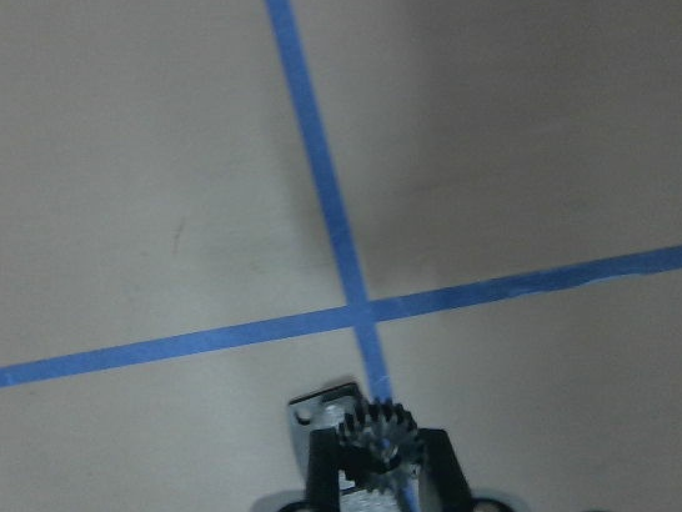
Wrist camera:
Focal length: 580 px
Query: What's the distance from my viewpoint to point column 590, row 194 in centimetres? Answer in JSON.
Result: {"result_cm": 24.1}
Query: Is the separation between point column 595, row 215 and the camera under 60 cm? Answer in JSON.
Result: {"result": true}
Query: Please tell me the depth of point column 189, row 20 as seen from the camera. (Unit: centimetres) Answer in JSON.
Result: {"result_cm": 23.6}
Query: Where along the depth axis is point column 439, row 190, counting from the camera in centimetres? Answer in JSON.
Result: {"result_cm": 24.4}
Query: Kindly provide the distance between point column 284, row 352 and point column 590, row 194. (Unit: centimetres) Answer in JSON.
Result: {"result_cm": 14.8}
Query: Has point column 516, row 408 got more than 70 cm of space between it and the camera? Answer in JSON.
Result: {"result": false}
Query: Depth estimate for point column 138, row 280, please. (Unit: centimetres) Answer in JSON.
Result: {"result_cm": 25.9}
